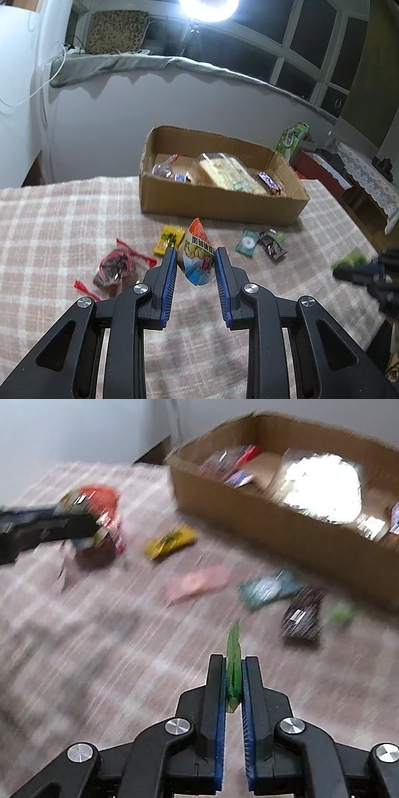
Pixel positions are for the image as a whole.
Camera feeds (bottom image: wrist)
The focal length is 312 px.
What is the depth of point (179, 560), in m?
0.281
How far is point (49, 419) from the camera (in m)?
0.451
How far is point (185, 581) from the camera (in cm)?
25.9
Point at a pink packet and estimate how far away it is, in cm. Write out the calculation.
Pixel: (197, 582)
Edges: (165, 593), (231, 572)
Apparent size = sqrt((231 - 165)^2 + (593 - 572)^2) = 69 px
Physical size: about 5.8 cm
Depth = focal length * physical size / apparent size = 312 * 5.8 / 69 = 26.2 cm
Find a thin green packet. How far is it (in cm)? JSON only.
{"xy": [234, 656], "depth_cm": 11.9}
